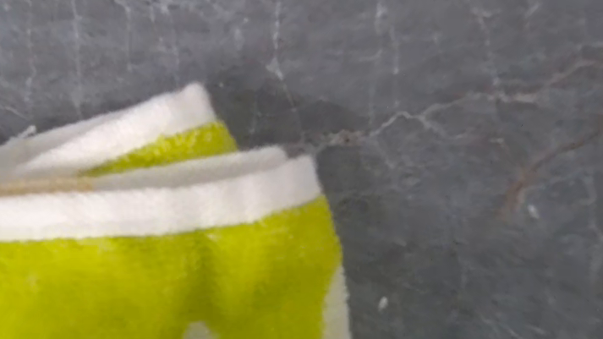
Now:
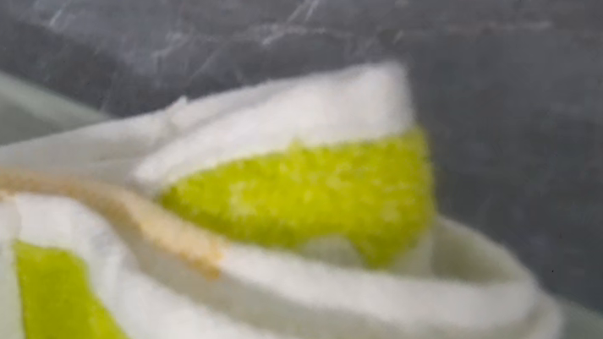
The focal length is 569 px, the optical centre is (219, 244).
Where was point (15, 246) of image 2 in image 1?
moved
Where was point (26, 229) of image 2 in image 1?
moved
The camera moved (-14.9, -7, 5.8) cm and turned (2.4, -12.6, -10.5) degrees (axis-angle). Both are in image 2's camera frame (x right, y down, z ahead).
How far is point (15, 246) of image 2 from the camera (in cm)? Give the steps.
In image 1: it moved, so can't triangulate
Estimated depth ≈ 8.5 cm
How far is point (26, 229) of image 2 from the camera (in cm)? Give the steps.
In image 1: it moved, so can't triangulate
Estimated depth ≈ 8.4 cm
